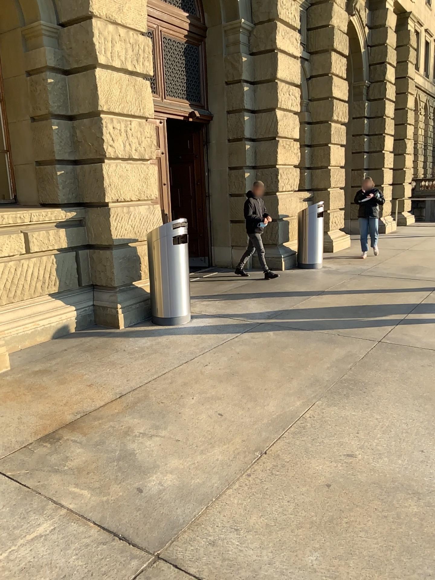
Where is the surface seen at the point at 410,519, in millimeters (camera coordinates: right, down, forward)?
(967, 1175, 2402)

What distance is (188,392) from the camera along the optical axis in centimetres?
395

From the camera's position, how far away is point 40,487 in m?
2.72

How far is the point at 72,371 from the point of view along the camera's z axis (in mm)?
4535

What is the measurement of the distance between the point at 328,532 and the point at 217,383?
1879mm

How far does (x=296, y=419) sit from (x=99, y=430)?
139 cm

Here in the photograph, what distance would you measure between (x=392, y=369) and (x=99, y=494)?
105 inches

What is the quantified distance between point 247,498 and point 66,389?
2.09 meters

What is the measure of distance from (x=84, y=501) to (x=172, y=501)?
1.57 feet

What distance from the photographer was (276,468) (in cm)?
284

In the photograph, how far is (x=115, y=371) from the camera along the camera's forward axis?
176 inches

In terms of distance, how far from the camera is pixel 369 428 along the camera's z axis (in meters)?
3.25

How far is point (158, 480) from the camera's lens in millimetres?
2779

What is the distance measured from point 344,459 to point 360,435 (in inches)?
12.8

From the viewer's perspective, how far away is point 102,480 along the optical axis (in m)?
2.79

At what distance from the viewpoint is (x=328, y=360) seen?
14.7 ft

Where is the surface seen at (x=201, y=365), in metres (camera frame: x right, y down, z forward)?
(-0.14, 0.77, 4.54)

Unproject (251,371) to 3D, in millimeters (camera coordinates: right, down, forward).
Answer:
(315, 792, 4328)
